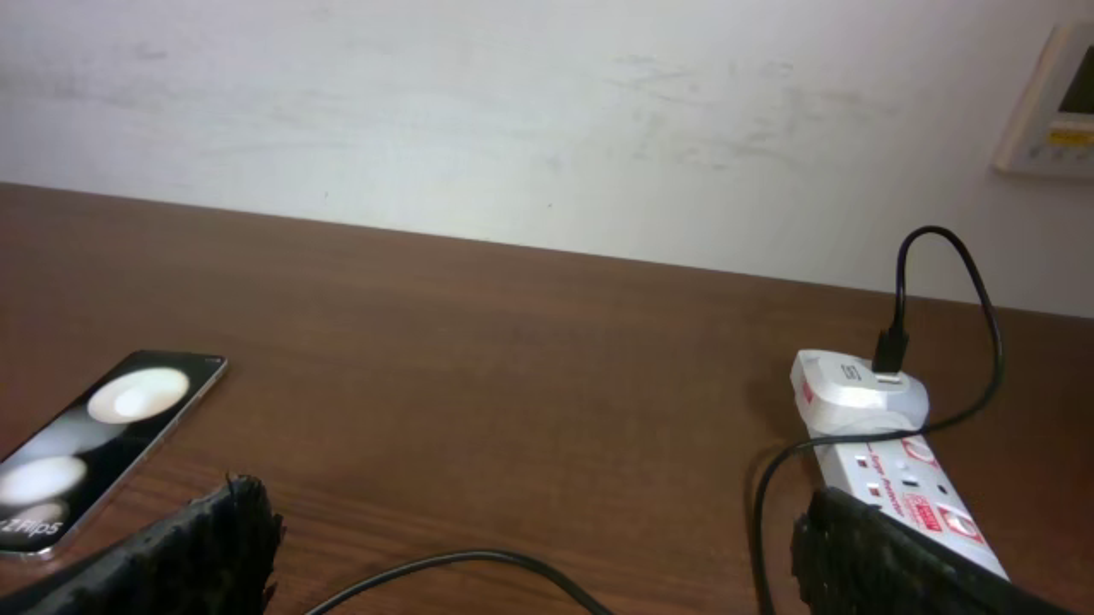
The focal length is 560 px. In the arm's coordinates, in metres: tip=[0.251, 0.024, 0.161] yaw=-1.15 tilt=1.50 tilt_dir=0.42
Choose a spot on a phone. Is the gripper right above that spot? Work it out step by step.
Phone: pixel (62, 470)
Where the gripper would land: below the image
Error right in the image ≈ -0.262 m
Error up in the image ≈ 0.158 m
Image right, in the arm's axes = (cos(yaw), sin(yaw)) = (cos(-1.15), sin(-1.15)) = (0.408, -0.913)
Image up, in the arm's axes = (-sin(yaw), cos(yaw)) = (0.913, 0.408)
Move = error right · image right + error up · image up = -0.262 · (0.408, -0.913) + 0.158 · (0.913, 0.408) = (0.037, 0.304) m
Target = tip + move = (0.251, 0.024) + (0.037, 0.304) = (0.288, 0.328) m
Length of the move = √(0.037² + 0.304²) = 0.306 m
Lined up (within 0.02 m)? 0.306 ≥ 0.02, so no
